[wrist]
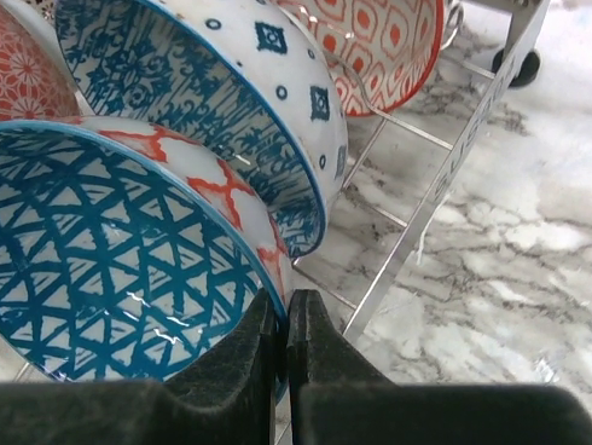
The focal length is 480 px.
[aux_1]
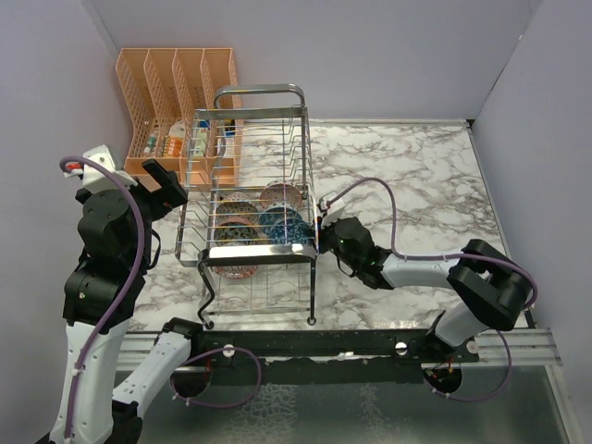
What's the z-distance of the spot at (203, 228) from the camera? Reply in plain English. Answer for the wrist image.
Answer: The picture puts the spot at (203, 228) at a depth of 17.5 centimetres.
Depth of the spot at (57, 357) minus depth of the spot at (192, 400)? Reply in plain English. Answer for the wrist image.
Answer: From the viewpoint, the spot at (57, 357) is farther than the spot at (192, 400) by approximately 10.2 centimetres.
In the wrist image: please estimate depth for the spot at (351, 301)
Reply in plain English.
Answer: In camera coordinates, the spot at (351, 301) has a depth of 23.0 centimetres.
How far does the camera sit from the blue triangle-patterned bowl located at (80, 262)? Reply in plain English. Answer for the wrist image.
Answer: The range from the camera to the blue triangle-patterned bowl located at (80, 262) is 17.8 centimetres.
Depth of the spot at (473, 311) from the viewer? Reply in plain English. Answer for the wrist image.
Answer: The depth of the spot at (473, 311) is 21.4 centimetres.
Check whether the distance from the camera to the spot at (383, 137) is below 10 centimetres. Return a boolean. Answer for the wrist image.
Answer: False
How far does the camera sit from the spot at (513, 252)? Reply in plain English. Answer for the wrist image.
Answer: The depth at the spot at (513, 252) is 21.9 centimetres.
